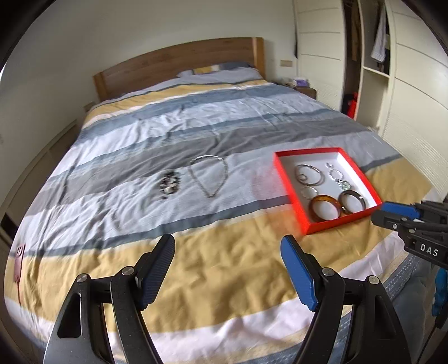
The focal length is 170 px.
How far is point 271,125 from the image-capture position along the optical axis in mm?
594

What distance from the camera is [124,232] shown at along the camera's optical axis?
309 mm

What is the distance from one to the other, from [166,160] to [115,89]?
5.375 feet

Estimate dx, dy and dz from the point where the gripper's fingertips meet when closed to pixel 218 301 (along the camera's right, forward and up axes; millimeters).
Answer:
(-13, 73, -118)

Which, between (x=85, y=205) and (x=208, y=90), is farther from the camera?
(x=208, y=90)

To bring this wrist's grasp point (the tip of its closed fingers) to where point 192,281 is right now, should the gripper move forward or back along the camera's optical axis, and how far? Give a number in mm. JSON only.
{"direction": "forward", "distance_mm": 98}

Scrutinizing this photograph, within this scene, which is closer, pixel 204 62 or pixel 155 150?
pixel 155 150

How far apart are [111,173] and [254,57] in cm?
183.3

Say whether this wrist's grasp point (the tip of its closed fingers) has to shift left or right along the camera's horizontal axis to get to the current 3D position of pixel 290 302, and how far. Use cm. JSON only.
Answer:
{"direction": "right", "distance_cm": 9.1}

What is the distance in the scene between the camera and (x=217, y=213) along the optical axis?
0.328m

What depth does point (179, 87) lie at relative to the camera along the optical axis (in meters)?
1.196

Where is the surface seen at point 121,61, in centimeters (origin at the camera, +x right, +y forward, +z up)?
(-109.1, 113.9, 132.2)

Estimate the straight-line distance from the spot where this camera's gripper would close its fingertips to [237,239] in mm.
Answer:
162

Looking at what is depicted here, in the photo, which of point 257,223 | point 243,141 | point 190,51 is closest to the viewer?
point 257,223

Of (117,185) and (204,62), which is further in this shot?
(204,62)

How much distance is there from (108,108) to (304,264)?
1.604 metres

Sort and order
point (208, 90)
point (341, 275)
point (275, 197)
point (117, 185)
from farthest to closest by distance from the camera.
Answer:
point (208, 90) > point (117, 185) > point (275, 197) > point (341, 275)

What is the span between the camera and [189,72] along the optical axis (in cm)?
138.4

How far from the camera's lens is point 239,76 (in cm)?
132.9

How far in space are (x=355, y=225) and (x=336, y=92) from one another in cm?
162.9

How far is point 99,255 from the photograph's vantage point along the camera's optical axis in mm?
263

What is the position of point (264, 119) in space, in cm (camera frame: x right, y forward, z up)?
(14.8, 64.6, 28.9)

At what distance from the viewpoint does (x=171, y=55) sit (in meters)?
1.269

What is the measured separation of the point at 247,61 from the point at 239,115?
132.9 centimetres

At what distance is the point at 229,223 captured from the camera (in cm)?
30.9

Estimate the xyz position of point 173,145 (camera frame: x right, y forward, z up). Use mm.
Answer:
(-181, 545, 153)

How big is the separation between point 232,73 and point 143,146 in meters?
1.257
